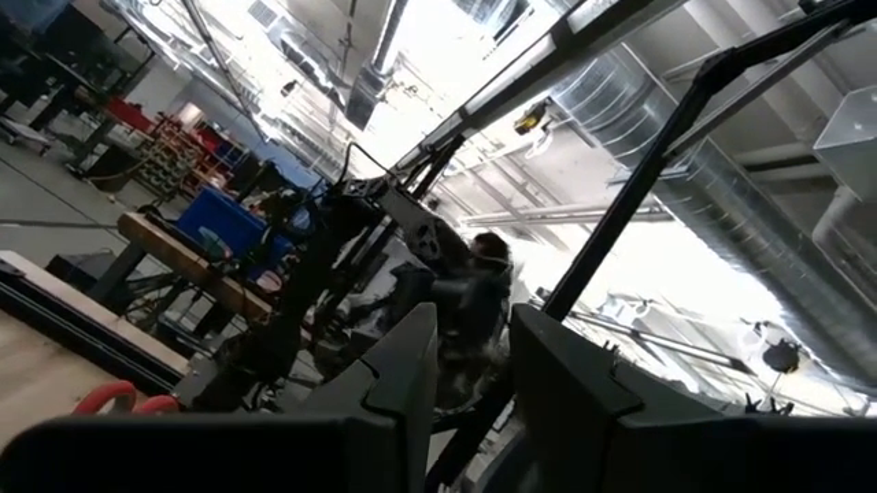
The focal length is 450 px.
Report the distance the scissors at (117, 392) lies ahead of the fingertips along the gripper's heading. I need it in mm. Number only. 96
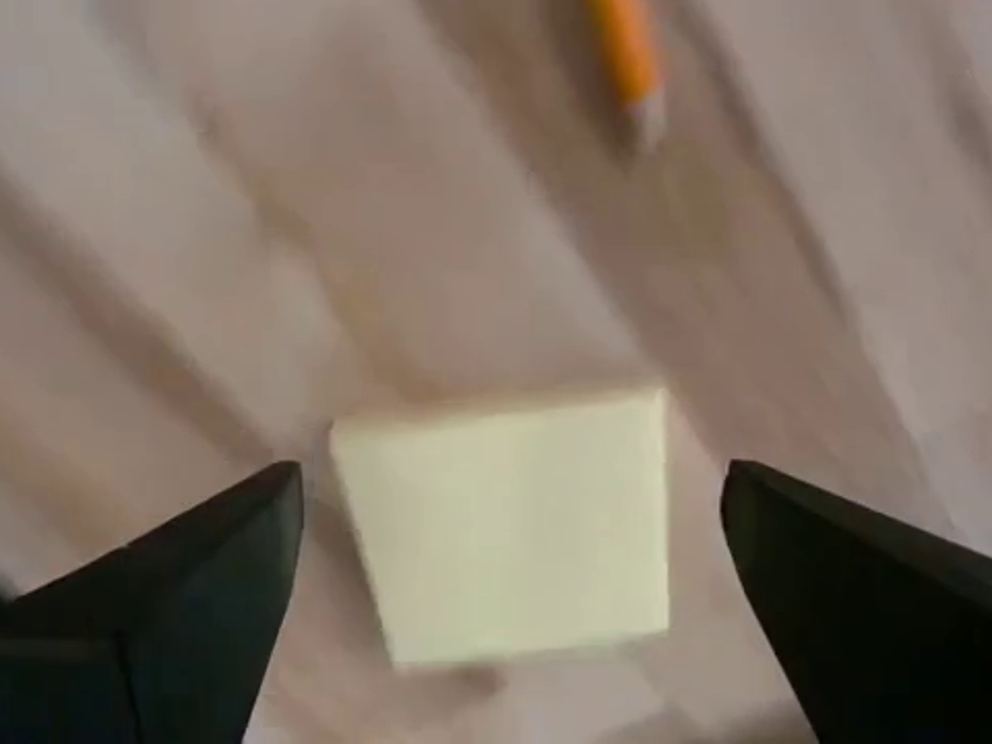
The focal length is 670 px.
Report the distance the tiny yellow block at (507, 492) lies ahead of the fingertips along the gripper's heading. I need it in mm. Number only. 50
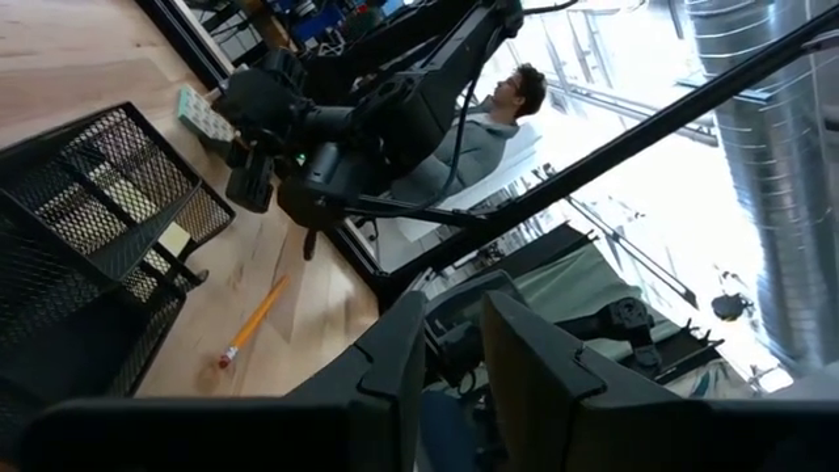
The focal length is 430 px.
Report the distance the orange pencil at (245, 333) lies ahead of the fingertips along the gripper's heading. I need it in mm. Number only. 214
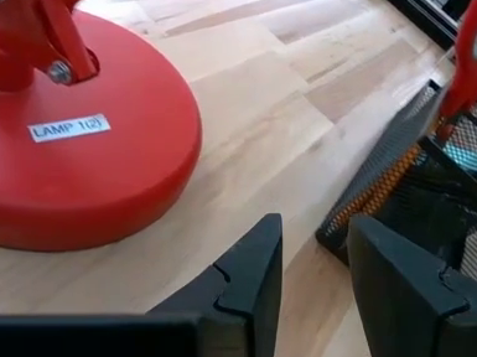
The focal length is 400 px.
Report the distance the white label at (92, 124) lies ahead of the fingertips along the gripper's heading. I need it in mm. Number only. 91
